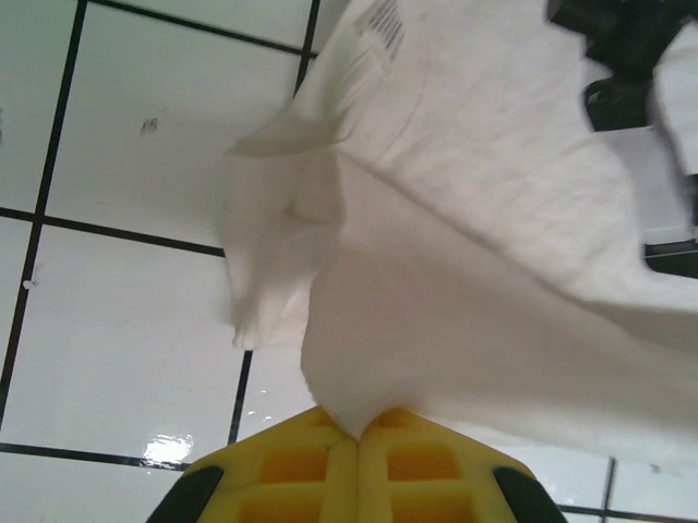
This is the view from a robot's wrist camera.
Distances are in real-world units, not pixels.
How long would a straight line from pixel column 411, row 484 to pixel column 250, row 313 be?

around 5.6 inches

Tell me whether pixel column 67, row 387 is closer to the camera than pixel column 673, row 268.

yes

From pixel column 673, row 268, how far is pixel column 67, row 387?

around 12.0 inches

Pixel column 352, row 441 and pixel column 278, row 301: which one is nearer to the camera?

pixel column 352, row 441

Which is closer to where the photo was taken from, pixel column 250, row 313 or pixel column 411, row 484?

pixel column 411, row 484

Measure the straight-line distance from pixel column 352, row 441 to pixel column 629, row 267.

around 8.6 inches

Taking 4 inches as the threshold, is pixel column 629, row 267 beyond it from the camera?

yes

